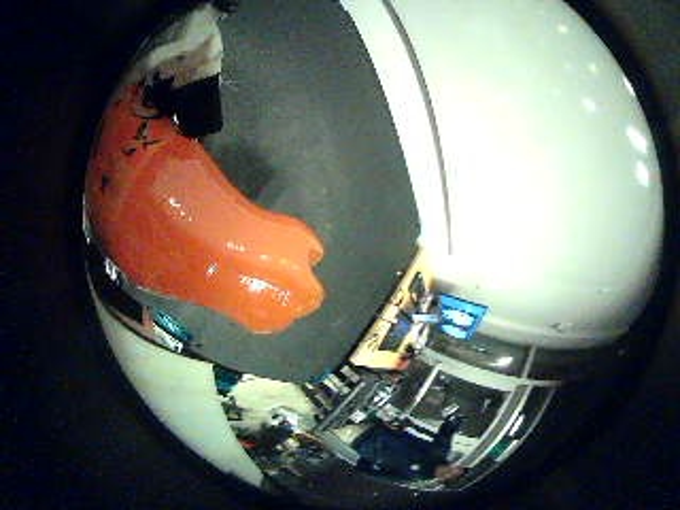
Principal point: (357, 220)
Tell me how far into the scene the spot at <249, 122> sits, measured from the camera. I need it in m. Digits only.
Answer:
0.24
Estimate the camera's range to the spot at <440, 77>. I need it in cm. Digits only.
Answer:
38
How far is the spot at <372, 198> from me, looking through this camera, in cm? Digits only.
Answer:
54
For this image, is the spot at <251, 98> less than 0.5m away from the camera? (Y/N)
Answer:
Y
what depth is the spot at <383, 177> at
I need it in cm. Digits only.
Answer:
57
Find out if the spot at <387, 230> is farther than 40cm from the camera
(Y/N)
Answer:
Y
